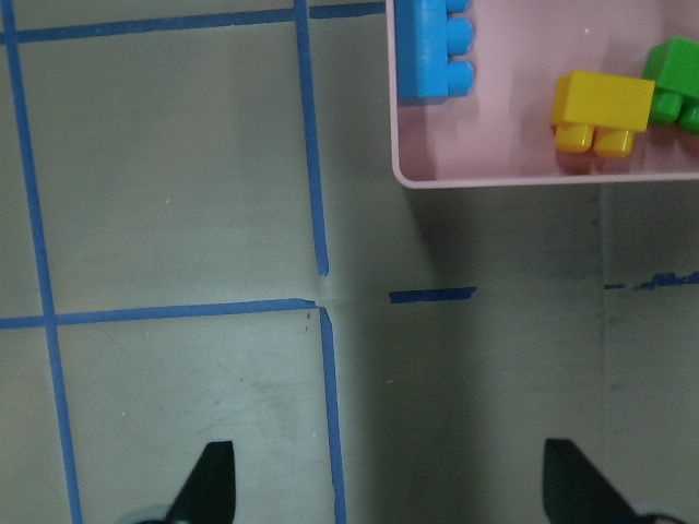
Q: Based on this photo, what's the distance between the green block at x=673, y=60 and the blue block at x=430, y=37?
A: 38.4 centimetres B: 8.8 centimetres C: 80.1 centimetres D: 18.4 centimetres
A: D
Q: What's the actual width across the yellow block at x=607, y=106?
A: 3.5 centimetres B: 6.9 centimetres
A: B
